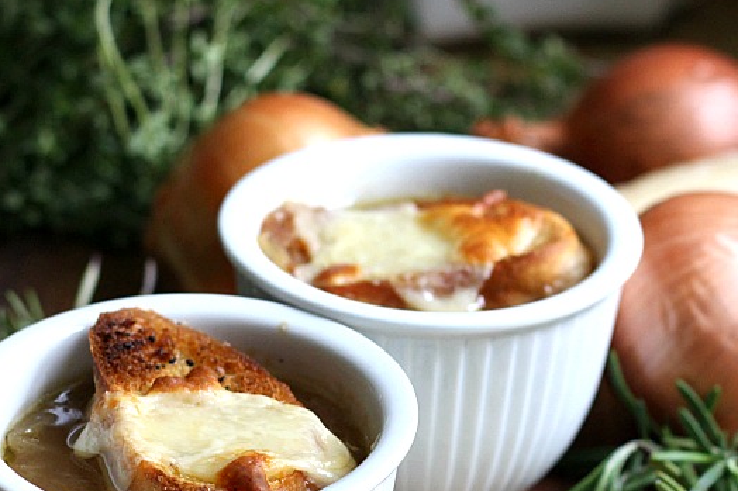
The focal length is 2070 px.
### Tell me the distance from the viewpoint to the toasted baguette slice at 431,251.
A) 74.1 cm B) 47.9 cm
B

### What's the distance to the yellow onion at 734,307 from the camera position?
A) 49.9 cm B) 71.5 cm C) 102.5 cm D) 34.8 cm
A

